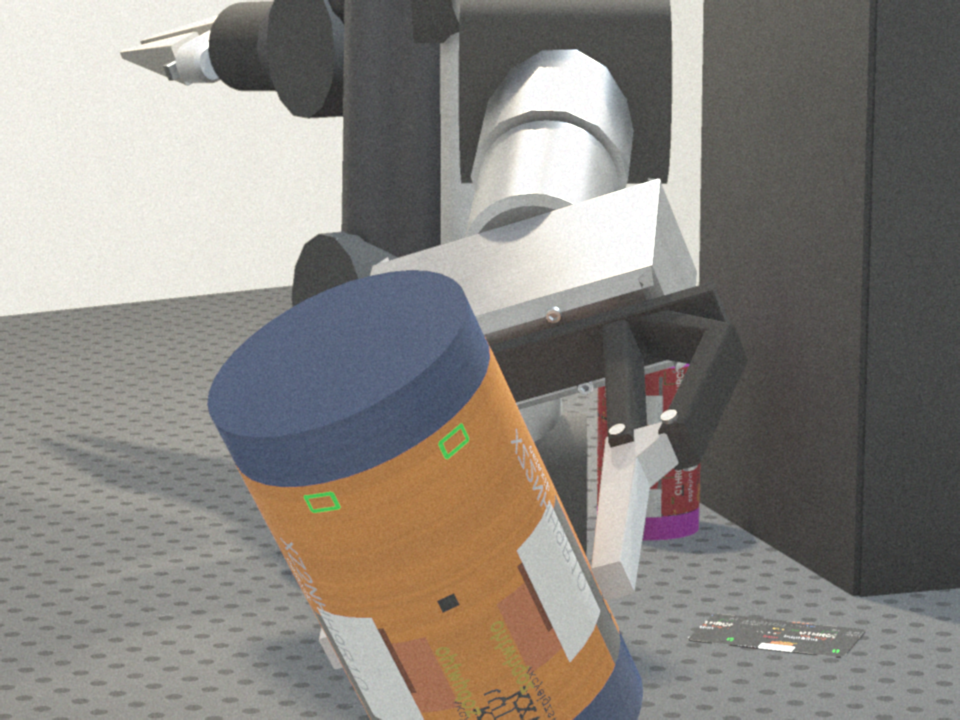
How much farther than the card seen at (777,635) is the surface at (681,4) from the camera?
Approx. 3.09 metres.

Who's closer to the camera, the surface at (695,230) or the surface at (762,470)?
The surface at (762,470).

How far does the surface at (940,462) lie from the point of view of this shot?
Approx. 1.45 metres.

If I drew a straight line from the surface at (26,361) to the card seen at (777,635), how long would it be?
Approx. 0.97 metres.

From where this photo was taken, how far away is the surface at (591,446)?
Approx. 1.83 metres.

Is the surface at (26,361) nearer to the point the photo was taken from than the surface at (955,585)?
No.

